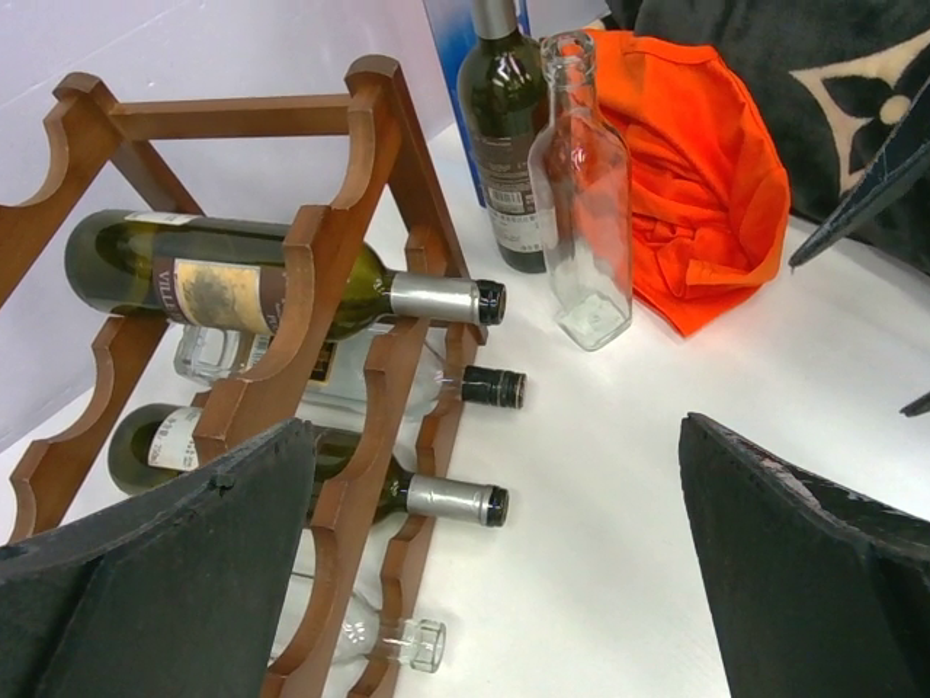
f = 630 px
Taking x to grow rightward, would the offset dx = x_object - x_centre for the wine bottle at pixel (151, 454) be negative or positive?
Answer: Negative.
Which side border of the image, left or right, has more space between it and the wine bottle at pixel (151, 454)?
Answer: Right.
